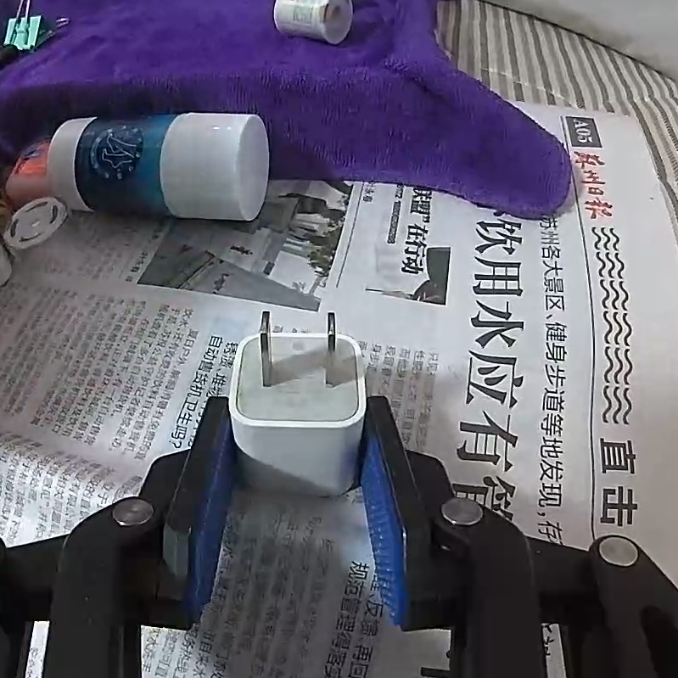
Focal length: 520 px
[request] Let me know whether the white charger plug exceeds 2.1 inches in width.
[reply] no
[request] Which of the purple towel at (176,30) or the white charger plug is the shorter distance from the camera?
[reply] white charger plug
